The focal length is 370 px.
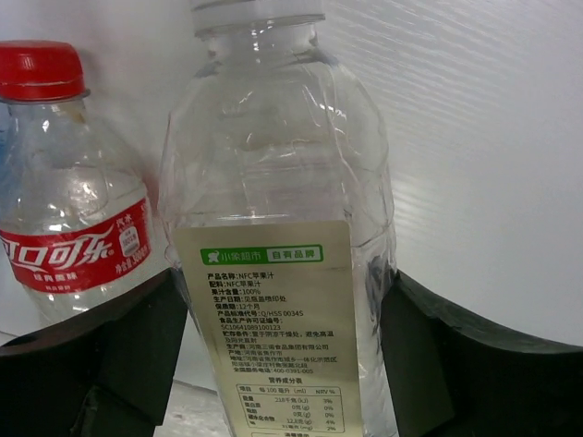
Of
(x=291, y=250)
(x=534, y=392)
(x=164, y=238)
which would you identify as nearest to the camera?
(x=534, y=392)

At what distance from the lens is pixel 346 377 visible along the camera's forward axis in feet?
0.42

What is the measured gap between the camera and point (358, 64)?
15.9 centimetres

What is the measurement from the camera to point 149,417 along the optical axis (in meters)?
0.10

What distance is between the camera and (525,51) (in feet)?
0.50

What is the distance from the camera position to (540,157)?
176 millimetres

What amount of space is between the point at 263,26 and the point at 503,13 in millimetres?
98

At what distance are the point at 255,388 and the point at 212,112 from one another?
0.382 feet

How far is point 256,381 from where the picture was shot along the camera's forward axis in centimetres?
13.2

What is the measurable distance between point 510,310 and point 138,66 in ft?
0.83

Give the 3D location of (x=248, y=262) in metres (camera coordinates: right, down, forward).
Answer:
(-0.013, 0.014, 0.112)

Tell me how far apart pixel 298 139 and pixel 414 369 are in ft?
0.33

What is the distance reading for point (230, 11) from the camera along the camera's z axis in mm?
151

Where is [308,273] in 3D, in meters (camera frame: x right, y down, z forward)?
(0.005, 0.017, 0.111)

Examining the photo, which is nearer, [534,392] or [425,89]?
[534,392]

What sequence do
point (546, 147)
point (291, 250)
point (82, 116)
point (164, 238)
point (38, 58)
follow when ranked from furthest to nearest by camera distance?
point (164, 238)
point (546, 147)
point (82, 116)
point (38, 58)
point (291, 250)

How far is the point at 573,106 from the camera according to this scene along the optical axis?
16.3cm

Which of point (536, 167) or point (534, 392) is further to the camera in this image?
point (536, 167)

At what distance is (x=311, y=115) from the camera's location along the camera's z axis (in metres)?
0.16

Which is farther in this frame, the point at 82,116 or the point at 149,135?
the point at 149,135

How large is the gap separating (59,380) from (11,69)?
118 millimetres

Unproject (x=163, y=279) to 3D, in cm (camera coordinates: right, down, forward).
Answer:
(-4.3, 2.0, 12.1)

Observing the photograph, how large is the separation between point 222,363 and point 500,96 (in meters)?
0.16
